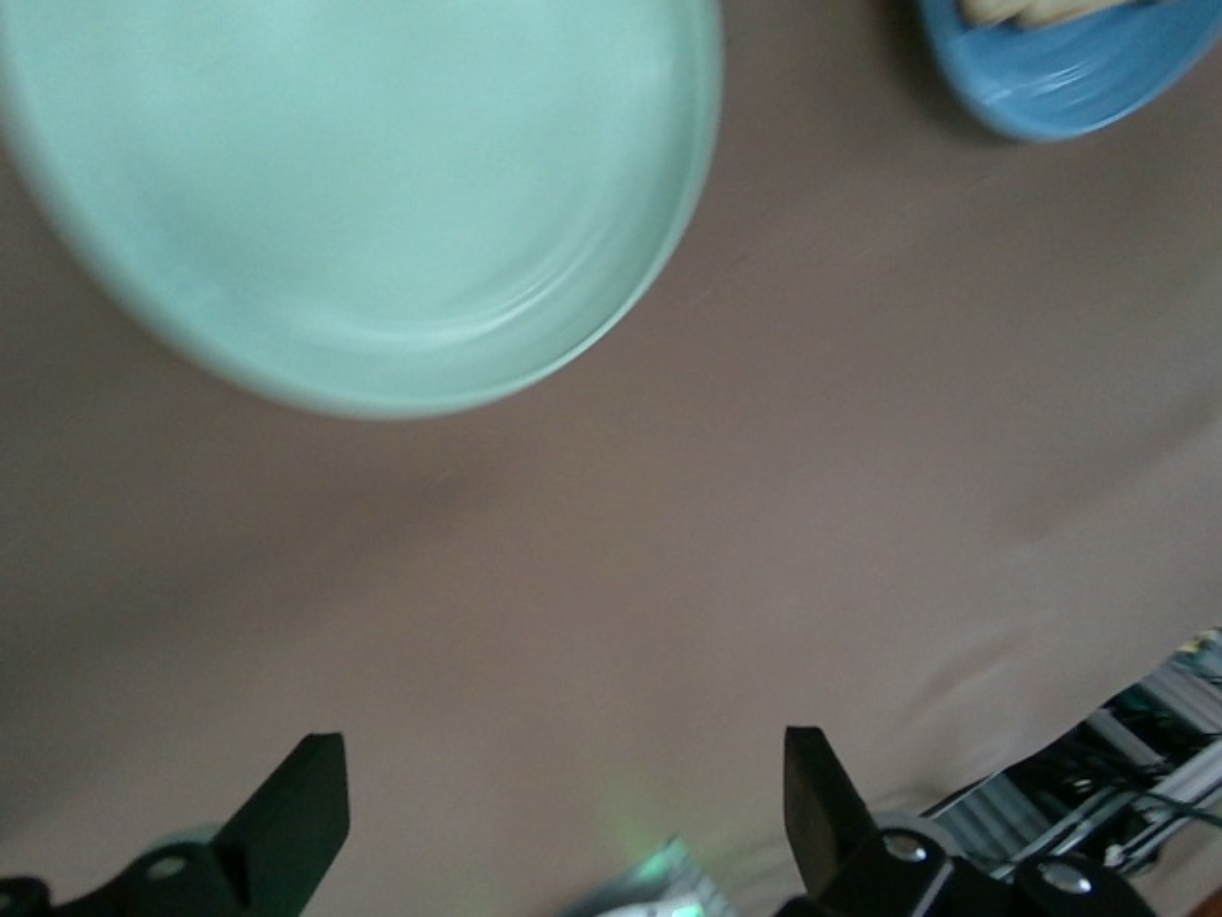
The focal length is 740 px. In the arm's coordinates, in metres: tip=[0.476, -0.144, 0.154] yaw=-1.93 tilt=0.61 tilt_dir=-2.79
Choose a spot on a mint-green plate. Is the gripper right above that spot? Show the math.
Mint-green plate: at (384, 209)
Spot straight below the gripper: (413, 428)
Gap right in the picture ≈ 0.002 m
Gap up in the picture ≈ 0.085 m
Picture right, in the arm's axes = (cos(yaw), sin(yaw)) = (cos(-1.93), sin(-1.93)) = (-0.352, -0.936)
Picture up, in the arm's axes = (-sin(yaw), cos(yaw)) = (0.936, -0.352)
Move = gap right × picture right + gap up × picture up = 0.002 × (-0.352, -0.936) + 0.085 × (0.936, -0.352) = (0.079, -0.032) m
Goal = tip + move = (0.476, -0.144) + (0.079, -0.032) = (0.555, -0.176) m
Length of the move = √(0.079² + (-0.032)²) = 0.085 m
Lined up (within 0.02 m)? 0.085 ≥ 0.02, so no
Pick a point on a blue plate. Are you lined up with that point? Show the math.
Blue plate: at (1062, 81)
Spot straight below the gripper: (413, 428)
Gap right in the picture ≈ 0.295 m
Gap up in the picture ≈ 0.114 m
Picture right, in the arm's axes = (cos(yaw), sin(yaw)) = (cos(-1.93), sin(-1.93)) = (-0.352, -0.936)
Picture up, in the arm's axes = (-sin(yaw), cos(yaw)) = (0.936, -0.352)
Move = gap right × picture right + gap up × picture up = 0.295 × (-0.352, -0.936) + 0.114 × (0.936, -0.352) = (0.003, -0.316) m
Goal = tip + move = (0.476, -0.144) + (0.003, -0.316) = (0.479, -0.460) m
Length of the move = √(0.003² + (-0.316)²) = 0.316 m
Lined up (within 0.02 m)? 0.316 ≥ 0.02, so no
